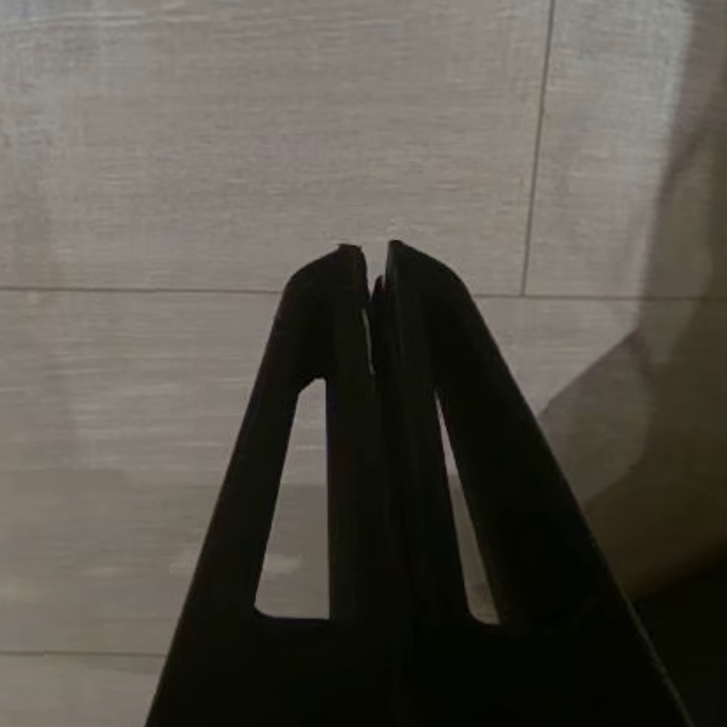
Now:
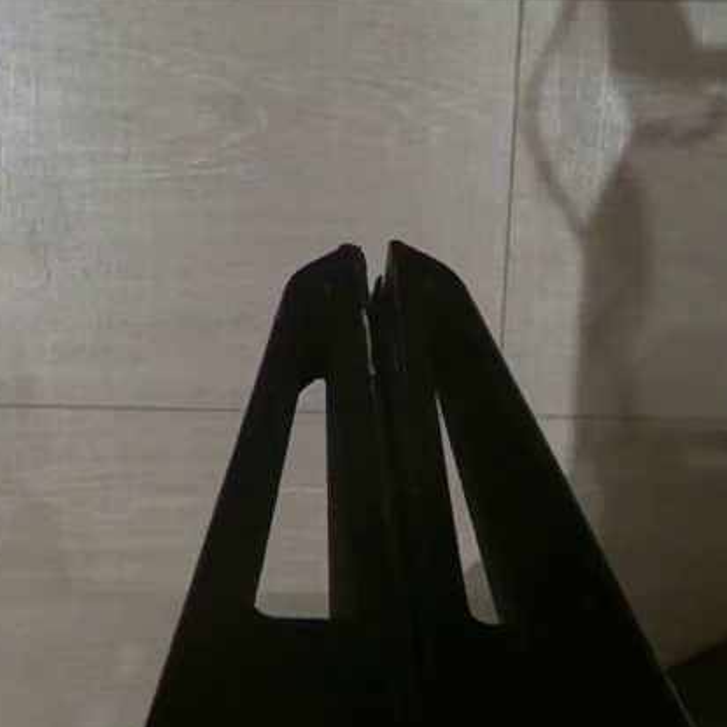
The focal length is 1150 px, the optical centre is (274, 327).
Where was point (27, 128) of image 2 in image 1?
out of view
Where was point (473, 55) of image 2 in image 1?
out of view
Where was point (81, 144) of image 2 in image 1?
out of view
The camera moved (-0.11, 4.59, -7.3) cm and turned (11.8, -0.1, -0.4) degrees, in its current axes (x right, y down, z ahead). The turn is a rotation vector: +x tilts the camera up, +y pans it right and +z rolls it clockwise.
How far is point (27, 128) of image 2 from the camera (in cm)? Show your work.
Same point in image 1: out of view, so can't triangulate
Estimated depth ~ 53.2 cm
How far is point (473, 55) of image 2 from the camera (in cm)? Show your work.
Same point in image 1: out of view, so can't triangulate
Estimated depth ~ 52.1 cm
